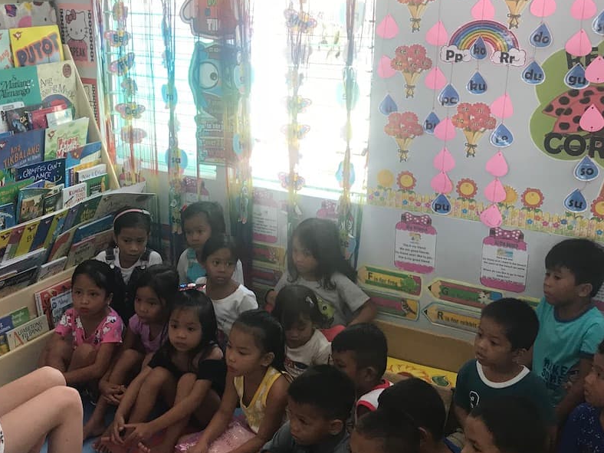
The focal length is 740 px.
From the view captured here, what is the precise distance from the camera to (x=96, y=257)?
3096 mm

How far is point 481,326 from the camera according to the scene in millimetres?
2353

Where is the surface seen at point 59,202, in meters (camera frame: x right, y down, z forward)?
(-0.95, -0.09, 2.86)

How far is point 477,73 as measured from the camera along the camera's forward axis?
8.68ft

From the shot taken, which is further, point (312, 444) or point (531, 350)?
point (531, 350)

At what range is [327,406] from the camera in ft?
6.64

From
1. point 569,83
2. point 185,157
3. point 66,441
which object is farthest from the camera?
point 185,157

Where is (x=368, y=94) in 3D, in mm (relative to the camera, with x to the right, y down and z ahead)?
(249, -500, 2857)

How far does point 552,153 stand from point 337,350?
1002 millimetres

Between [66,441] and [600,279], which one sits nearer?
[66,441]

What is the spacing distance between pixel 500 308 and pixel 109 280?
56.2 inches

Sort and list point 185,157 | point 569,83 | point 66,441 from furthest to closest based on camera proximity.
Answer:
point 185,157 → point 569,83 → point 66,441

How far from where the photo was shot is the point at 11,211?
266 centimetres

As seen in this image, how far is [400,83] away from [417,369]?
1101mm

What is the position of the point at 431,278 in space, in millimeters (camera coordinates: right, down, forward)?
(501, 203, 2924)

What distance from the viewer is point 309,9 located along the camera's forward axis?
2.81 meters

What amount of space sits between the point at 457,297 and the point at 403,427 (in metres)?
1.15

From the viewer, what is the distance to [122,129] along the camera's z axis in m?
3.33

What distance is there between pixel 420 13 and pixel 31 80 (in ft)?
4.94

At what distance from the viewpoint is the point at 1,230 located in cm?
262

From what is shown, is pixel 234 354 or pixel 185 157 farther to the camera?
pixel 185 157

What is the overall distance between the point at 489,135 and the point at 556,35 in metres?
0.39

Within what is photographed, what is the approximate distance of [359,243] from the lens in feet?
9.92
